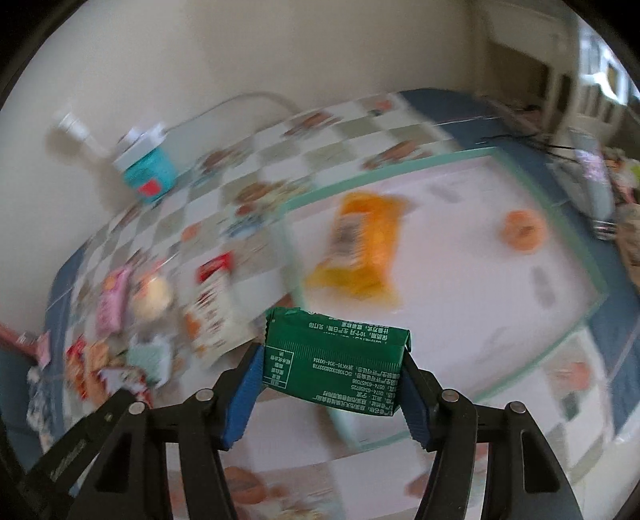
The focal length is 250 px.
Quick one: depth of the small round orange snack @ (522, 230)? Round it.

Around 7 inches.

I want to know how far the green snack packet @ (334, 366) is from the camera. Round it.

Approximately 4 inches.

Is the orange packet @ (360, 248) nearer the camera than the spot at pixel (307, 341), or is it the reverse?

The spot at pixel (307, 341).

What's the camera depth reading for the spot at pixel (452, 180)? Round it.

About 10 inches.

Which is closer: the spot at pixel (226, 150), the spot at pixel (412, 316)?

Closer: the spot at pixel (412, 316)

What is the distance between the camera and the spot at pixel (371, 117)? Round it.

It's 14 inches away.

Now find how far the small round orange snack @ (522, 230) is from the orange packet @ (360, 248). Round it.

Roughly 7 inches in a straight line.

Range to the spot at pixel (277, 371)? Round it.

I'd estimate 4 inches.

